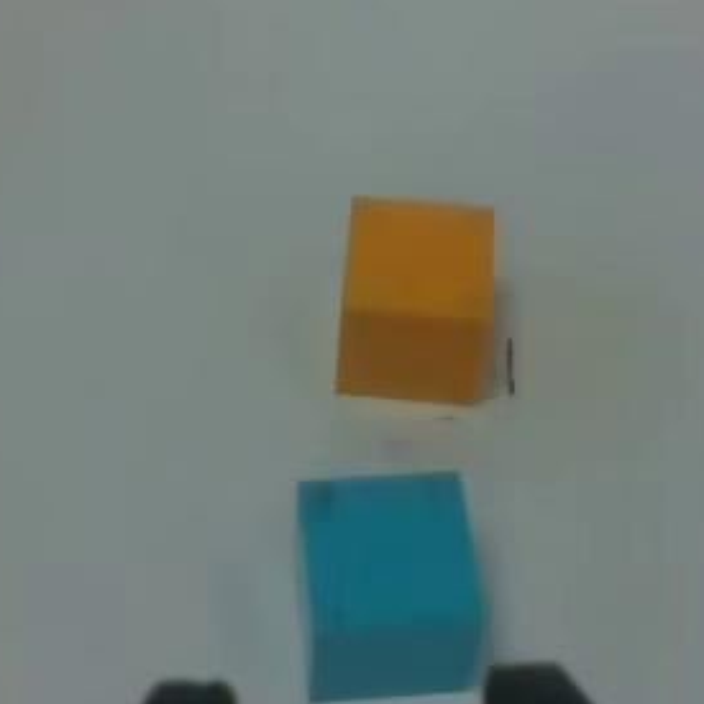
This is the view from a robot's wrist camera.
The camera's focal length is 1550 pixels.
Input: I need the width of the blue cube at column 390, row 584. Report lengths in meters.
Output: around 0.041 m
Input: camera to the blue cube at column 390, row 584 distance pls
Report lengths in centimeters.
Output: around 35.7 cm
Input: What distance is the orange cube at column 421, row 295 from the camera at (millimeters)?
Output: around 405 mm
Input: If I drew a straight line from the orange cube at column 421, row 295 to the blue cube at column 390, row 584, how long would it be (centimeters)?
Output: around 8.4 cm
